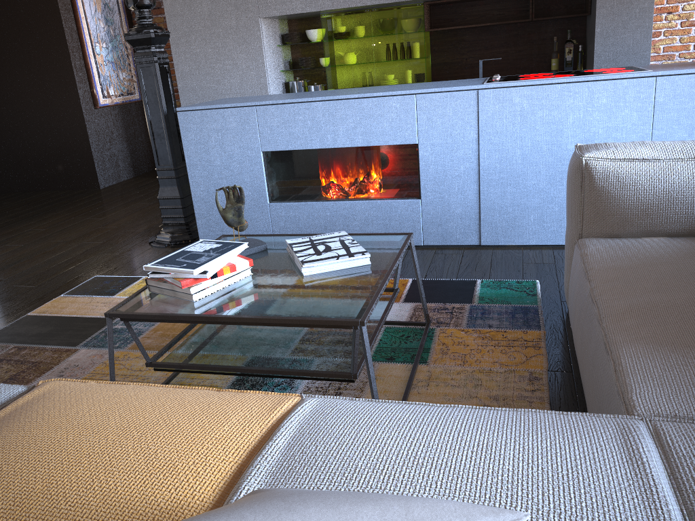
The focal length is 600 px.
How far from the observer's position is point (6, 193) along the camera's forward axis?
625 centimetres

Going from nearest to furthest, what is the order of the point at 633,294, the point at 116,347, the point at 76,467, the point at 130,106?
the point at 76,467 < the point at 633,294 < the point at 116,347 < the point at 130,106

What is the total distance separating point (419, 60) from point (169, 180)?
2805 mm

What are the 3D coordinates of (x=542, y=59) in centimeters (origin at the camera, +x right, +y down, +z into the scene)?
(180, -190, 556)

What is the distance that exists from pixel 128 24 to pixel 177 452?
6.40 meters

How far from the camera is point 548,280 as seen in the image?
271 cm

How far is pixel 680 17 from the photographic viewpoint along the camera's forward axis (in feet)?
17.0

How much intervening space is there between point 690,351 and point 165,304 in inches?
52.5

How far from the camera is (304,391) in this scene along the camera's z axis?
198 cm

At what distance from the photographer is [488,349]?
2.13m

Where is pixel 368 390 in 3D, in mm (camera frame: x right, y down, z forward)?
(67, 408, 1948)

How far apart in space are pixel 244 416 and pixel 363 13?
503 centimetres

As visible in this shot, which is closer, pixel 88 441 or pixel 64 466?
pixel 64 466

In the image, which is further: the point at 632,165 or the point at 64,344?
the point at 64,344

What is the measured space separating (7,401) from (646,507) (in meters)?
1.34

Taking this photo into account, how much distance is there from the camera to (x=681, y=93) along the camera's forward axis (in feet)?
8.99

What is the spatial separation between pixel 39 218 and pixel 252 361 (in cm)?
392

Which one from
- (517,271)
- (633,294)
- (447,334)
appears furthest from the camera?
(517,271)

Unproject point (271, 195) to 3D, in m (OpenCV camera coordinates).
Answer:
(-0.44, -0.40, 3.46)

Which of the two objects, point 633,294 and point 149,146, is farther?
point 149,146

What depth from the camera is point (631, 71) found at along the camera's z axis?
2845 mm

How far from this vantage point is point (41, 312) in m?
2.88

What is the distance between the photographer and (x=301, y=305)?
5.37 feet
